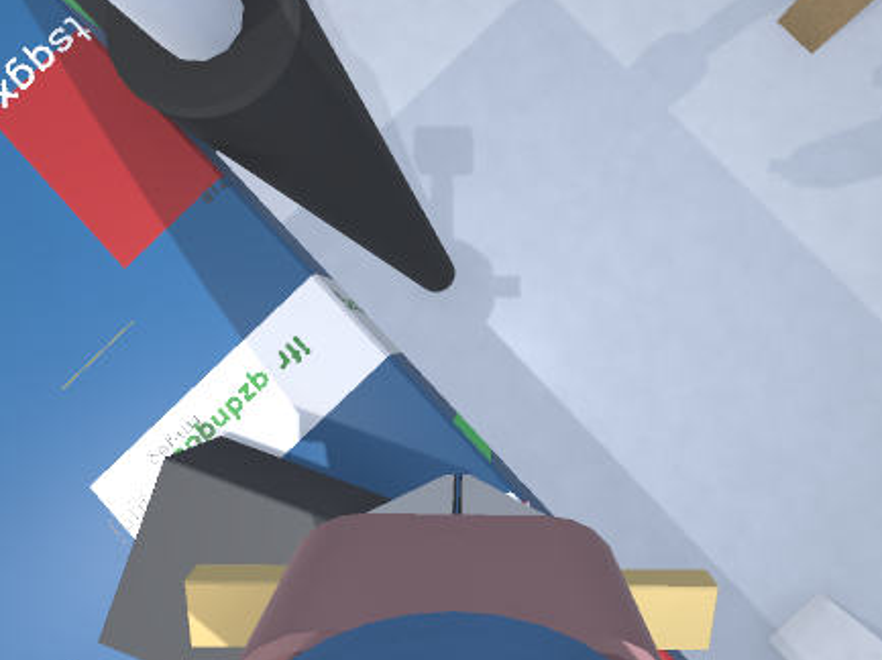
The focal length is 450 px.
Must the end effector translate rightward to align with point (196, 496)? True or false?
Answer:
False
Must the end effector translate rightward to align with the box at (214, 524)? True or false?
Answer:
False
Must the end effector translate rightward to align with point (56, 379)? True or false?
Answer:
False
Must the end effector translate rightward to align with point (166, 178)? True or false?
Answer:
False
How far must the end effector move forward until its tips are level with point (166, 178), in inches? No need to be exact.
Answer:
4
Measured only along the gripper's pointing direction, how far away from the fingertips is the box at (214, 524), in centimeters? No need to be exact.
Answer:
2
